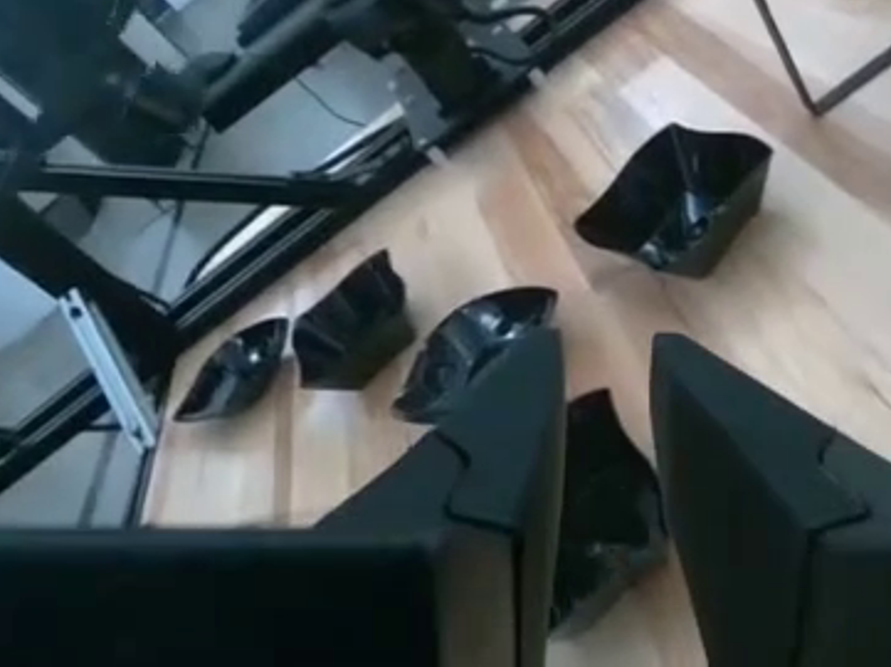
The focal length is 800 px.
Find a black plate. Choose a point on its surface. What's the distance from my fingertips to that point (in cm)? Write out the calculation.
Where the fingertips would meet: pixel (608, 361), depth ≈ 10.9 cm
Black plate: pixel (499, 317), depth ≈ 43.8 cm
Ahead = object depth - fingertip depth = 43.8 - 10.9 = 32.9 cm
Right of the fingertips ≈ -2.7 cm
Down from the fingertips ≈ 3.2 cm
Total distance = √(ahead² + right² + down²) = √(32.9² + (-2.7)² + 3.2²) = 33.2 cm
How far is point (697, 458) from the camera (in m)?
0.085
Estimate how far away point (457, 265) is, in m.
0.549
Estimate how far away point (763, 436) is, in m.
0.074
